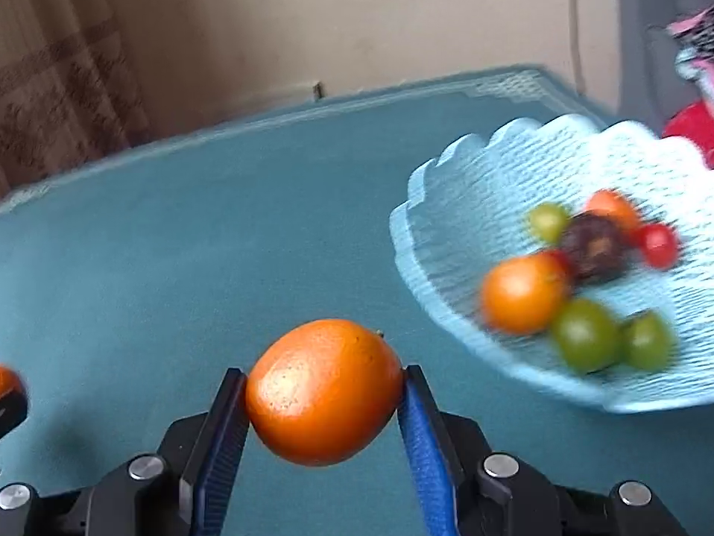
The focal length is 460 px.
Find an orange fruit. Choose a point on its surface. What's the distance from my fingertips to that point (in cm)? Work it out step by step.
Where the fingertips would meet: at (327, 388), depth ≈ 12.9 cm
Orange fruit: at (326, 388), depth ≈ 10.1 cm
Ahead = object depth − fingertip depth = 10.1 − 12.9 = -2.8 cm
Right of the fingertips ≈ -0.1 cm
Down from the fingertips ≈ -0.8 cm
Distance = √(ahead² + right² + down²) = √((-2.8)² + (-0.1)² + (-0.8)²) = 2.9 cm
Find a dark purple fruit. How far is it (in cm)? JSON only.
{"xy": [590, 243], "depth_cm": 21.3}
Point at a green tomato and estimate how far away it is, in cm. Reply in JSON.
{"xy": [648, 341], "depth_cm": 16.6}
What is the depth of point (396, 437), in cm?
19.4
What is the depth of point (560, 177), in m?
0.270
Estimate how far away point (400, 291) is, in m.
0.266
